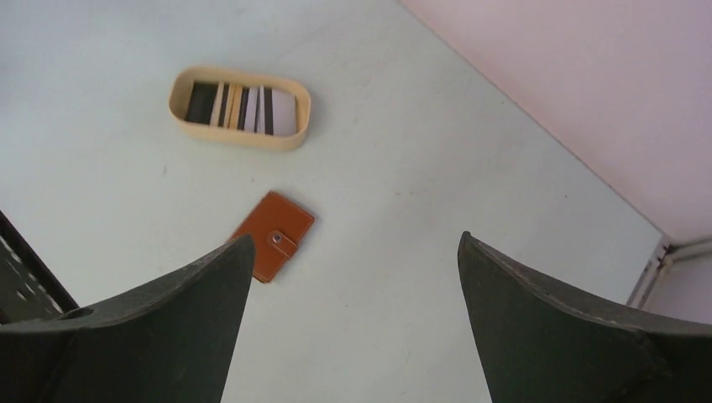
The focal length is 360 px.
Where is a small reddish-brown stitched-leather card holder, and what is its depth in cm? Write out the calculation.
Position in the image: (278, 222)
Opposite edges: (247, 217), (293, 254)
Size in pixels = sqrt((293 - 247)^2 + (254 - 217)^2) = 59 px
True size ≈ 7.8 cm
Depth = focal length * true size / size in pixels = 360 * 7.8 / 59 = 47.6 cm
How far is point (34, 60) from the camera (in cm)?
50.8
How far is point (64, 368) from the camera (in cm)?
5.4
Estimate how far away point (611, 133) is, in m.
0.580
